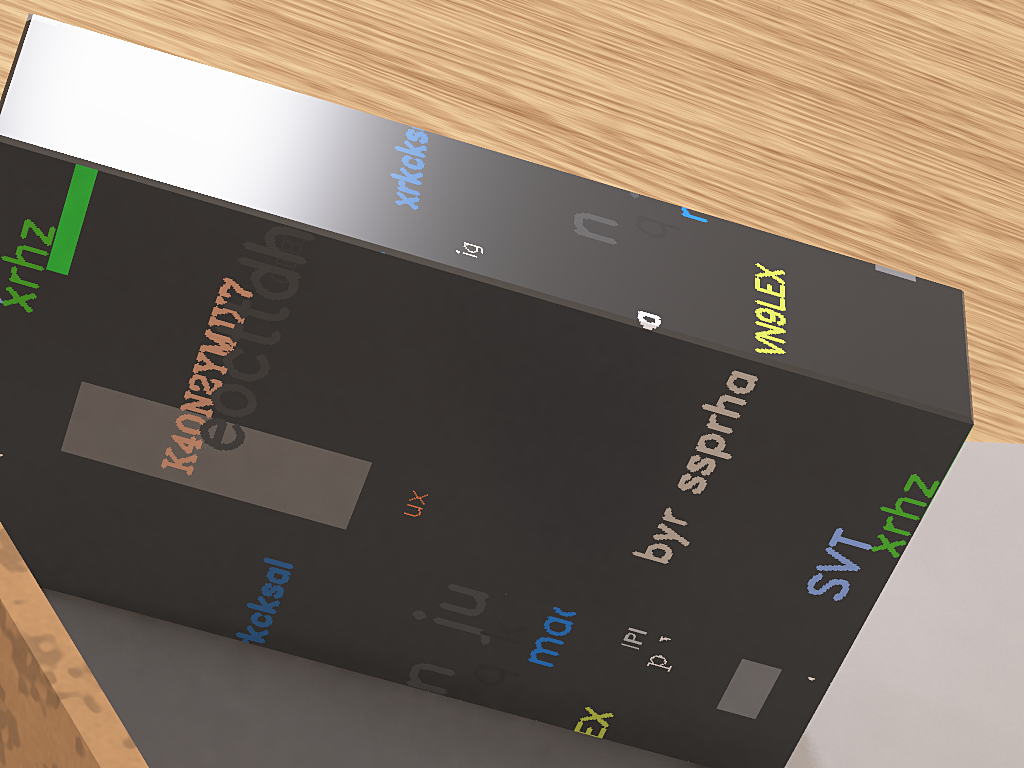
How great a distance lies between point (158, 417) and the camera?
1.830ft

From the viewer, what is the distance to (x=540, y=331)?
54.0 centimetres

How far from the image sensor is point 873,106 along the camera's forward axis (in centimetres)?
223.5

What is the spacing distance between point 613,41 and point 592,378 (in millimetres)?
1664

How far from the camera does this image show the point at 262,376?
0.550 meters

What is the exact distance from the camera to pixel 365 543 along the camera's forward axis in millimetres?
574

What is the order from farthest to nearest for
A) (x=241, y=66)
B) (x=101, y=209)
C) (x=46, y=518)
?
(x=241, y=66) > (x=46, y=518) > (x=101, y=209)

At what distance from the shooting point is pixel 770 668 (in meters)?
0.588

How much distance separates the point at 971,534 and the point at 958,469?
21 millimetres

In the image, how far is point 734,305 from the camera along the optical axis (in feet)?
1.804

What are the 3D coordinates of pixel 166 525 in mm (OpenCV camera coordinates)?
(-63, 26, 574)

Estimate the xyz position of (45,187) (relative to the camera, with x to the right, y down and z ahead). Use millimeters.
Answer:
(-78, -33, 527)

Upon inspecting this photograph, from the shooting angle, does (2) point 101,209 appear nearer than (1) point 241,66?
Yes

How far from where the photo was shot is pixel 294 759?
0.575 meters

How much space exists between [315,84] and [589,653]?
1.483m

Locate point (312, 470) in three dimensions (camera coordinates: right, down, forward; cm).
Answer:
(-3.6, 1.5, 56.4)

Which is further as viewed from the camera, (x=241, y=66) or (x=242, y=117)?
(x=241, y=66)

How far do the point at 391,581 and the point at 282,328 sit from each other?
0.061 meters

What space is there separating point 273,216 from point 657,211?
7.5 centimetres

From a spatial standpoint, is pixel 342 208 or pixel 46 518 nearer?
pixel 342 208

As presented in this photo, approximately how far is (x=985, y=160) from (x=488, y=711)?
66.05 inches

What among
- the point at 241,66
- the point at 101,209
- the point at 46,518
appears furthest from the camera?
the point at 241,66

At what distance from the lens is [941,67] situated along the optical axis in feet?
7.555
